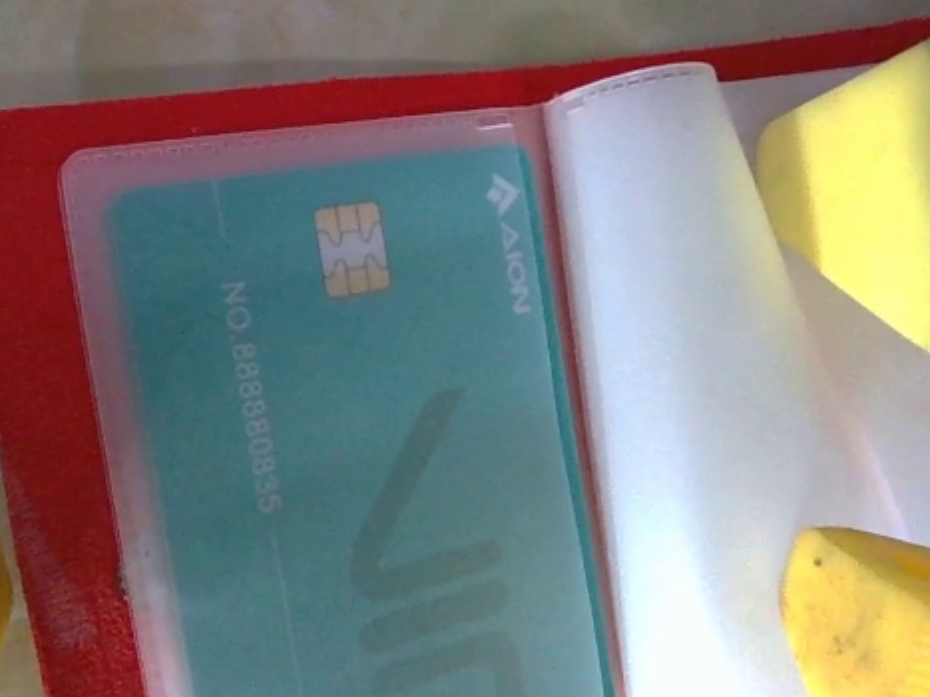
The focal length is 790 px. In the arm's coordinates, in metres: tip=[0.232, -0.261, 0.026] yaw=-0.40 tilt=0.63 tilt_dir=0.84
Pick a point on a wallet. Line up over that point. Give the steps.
Wallet: at (26, 395)
Spot straight below the gripper: (388, 514)
Gap right in the image: about -0.043 m
Gap up in the image: about 0.014 m
Image right, in the arm's axes = (cos(yaw), sin(yaw)) = (cos(-0.40), sin(-0.40)) = (0.921, -0.389)
Image up, in the arm's axes = (-sin(yaw), cos(yaw)) = (0.389, 0.921)
Move = gap right * image right + gap up * image up = -0.043 * (0.921, -0.389) + 0.014 * (0.389, 0.921) = (-0.034, 0.030) m
Goal = tip + move = (0.232, -0.261) + (-0.034, 0.030) = (0.198, -0.231) m
Distance to move = sqrt((-0.034)^2 + 0.030^2) = 0.045 m
Lined up before the move (within 0.02 m)? 0.045 >= 0.02, so no
